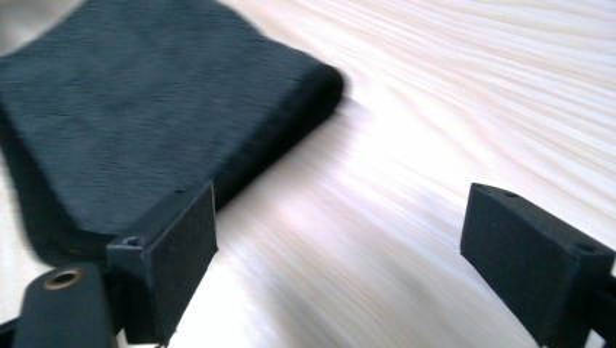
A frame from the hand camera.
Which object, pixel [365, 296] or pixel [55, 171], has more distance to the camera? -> Pixel [55, 171].
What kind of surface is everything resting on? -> A pale wood-grain surface
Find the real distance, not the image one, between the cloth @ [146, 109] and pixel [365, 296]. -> 15.1 centimetres.
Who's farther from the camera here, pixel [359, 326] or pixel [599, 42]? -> Pixel [599, 42].
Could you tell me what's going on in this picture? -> A dark, folded piece of what looks like fabric lies on a pale surface with a wood-grain pattern. Two black gripper fingers reach in from the lower left and lower right, and nothing is held between them.
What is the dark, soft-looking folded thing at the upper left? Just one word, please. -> Cloth
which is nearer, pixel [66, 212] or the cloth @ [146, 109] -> Pixel [66, 212].
